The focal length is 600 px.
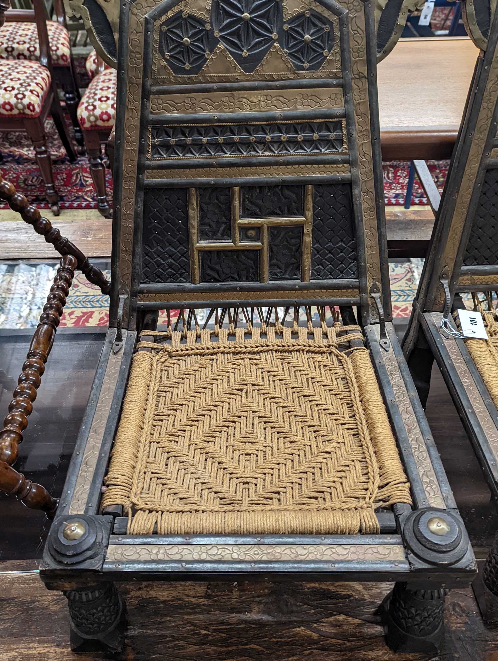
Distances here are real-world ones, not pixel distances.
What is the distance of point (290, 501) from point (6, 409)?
1140mm

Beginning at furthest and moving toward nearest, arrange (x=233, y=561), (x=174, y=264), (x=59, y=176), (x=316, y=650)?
(x=59, y=176)
(x=174, y=264)
(x=316, y=650)
(x=233, y=561)

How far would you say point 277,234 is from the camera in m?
1.47

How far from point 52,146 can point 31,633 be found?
3492 mm

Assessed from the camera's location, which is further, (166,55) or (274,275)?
(274,275)

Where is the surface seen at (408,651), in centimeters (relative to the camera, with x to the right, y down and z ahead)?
(32, 65, 121)

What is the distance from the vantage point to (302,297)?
1520 millimetres

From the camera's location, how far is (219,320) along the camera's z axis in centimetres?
153

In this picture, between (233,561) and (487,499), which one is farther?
(487,499)

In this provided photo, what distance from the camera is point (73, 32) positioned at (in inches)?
163

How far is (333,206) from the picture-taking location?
1.43 meters

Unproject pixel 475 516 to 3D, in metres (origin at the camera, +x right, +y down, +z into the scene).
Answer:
(0.58, 0.47, 1.53)

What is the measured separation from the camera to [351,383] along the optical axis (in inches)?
53.0

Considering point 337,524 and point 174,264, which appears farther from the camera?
point 174,264

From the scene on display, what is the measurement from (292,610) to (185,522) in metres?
0.40

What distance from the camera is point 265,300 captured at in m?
1.54

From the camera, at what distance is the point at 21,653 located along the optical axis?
1.22m

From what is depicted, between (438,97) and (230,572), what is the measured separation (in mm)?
1511

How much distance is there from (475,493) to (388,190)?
230 centimetres

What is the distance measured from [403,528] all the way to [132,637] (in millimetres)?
617

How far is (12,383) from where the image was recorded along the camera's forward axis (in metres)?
1.97

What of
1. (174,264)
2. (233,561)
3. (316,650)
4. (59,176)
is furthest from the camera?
(59,176)

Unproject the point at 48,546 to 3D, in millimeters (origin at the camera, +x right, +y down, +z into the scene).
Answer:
(-350, 376, 1051)
